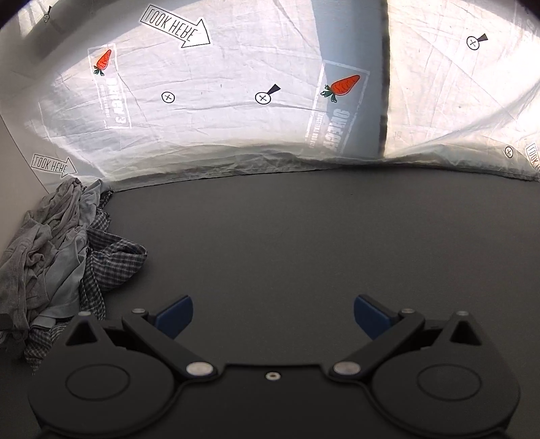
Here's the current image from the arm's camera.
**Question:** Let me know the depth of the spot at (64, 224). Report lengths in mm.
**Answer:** 405 mm, roughly.

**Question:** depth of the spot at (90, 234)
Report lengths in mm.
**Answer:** Around 374 mm.

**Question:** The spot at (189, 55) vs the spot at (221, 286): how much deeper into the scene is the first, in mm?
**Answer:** 53 mm behind.

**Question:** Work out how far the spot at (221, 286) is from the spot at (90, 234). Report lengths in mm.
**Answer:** I get 284 mm.

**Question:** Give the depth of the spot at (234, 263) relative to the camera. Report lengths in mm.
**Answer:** 336 mm, roughly.

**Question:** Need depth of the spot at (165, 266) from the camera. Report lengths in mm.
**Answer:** I'd estimate 354 mm.

